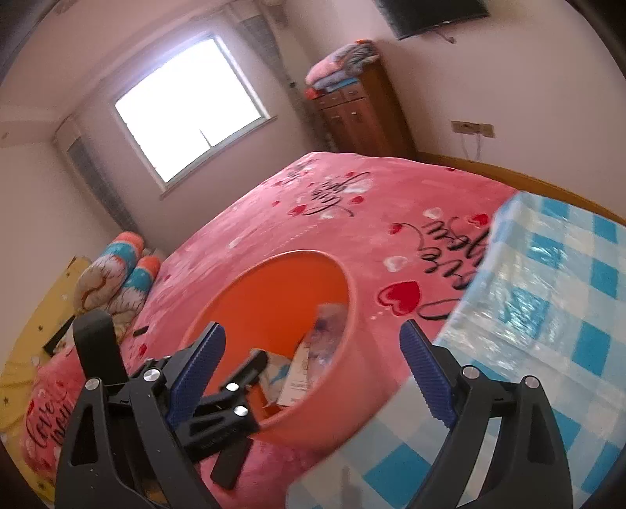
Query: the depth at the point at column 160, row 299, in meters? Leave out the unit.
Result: 1.041
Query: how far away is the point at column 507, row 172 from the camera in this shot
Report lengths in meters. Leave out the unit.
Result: 1.134
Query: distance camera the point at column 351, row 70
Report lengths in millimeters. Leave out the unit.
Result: 1313
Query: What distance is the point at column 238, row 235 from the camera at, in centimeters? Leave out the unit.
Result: 109.3
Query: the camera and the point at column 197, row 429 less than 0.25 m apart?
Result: yes
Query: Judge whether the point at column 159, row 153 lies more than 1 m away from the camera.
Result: yes
